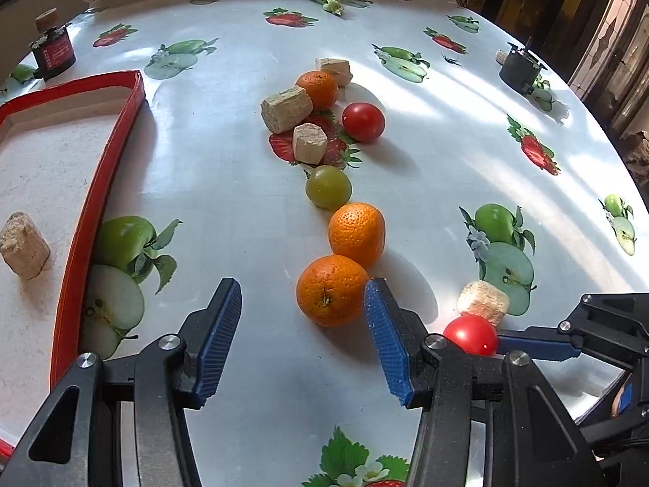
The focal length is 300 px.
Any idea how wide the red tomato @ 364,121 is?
1.3 inches or so.
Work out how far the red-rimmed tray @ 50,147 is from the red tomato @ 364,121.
Around 10.8 inches.
